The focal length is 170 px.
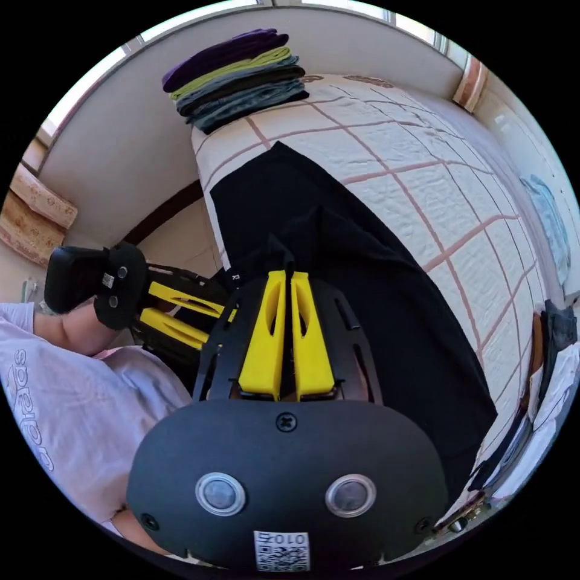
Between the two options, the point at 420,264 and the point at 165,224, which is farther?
the point at 165,224

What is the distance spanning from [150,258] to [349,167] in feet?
5.423

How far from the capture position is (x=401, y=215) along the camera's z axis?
10.45 inches

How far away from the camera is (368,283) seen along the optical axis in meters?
0.251

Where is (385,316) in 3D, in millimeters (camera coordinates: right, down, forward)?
(147, 33, 240)

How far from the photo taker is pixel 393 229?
10.32 inches

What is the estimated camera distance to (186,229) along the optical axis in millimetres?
1151

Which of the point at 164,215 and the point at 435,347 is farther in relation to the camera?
the point at 164,215

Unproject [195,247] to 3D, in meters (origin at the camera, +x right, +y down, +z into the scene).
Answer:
(-0.719, -0.359, 1.114)

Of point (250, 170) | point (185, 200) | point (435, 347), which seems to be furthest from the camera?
point (185, 200)

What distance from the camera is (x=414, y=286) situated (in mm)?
228

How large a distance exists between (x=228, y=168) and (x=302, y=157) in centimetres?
18.9

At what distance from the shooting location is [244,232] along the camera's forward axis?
30.1 centimetres

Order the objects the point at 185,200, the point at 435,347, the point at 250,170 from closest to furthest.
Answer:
1. the point at 435,347
2. the point at 250,170
3. the point at 185,200

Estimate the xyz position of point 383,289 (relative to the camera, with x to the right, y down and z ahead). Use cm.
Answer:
(14.7, -0.9, 24.6)

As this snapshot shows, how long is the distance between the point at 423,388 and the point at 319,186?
41.9 centimetres

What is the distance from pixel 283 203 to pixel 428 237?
29.3 cm

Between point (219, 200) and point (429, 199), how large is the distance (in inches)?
19.12

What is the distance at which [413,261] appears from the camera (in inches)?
9.58

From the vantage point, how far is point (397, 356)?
22.7cm

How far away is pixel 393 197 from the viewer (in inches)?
10.72

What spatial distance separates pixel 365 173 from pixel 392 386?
1.367 feet
